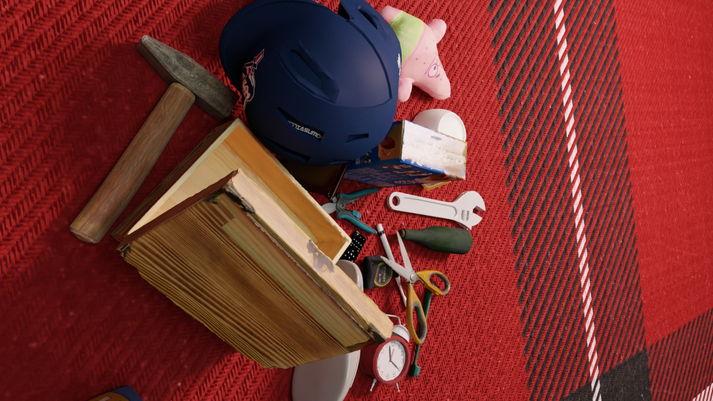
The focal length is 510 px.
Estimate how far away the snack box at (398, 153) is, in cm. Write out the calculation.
Opposite edges: (344, 173), (466, 162)
Real size across the line of sight ~ 21.1 cm
Size in pixels = sqrt((466 - 344)**2 + (173 - 162)**2) = 122 px
Depth = focal length * real size / size in pixels = 510 * 21.1 / 122 = 88.2 cm
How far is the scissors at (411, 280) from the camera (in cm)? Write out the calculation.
Opposite edges: (397, 232), (419, 344)
Real size across the line of sight ~ 22.3 cm
Size in pixels = sqrt((419 - 397)**2 + (344 - 232)**2) = 114 px
Depth = focal length * real size / size in pixels = 510 * 22.3 / 114 = 99.8 cm
